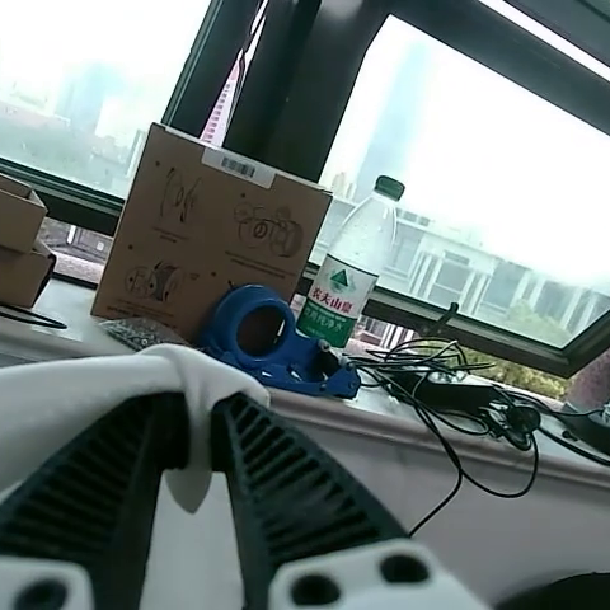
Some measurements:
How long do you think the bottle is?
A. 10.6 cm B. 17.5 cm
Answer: B. 17.5 cm
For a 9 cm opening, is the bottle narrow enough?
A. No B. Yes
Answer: B. Yes
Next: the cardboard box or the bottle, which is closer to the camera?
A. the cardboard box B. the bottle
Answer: A. the cardboard box
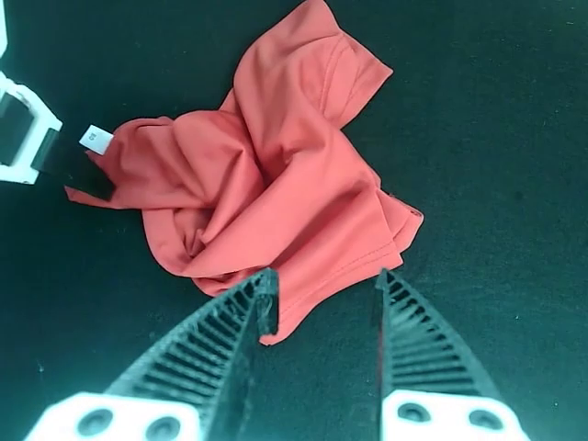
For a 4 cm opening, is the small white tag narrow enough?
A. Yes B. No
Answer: A. Yes
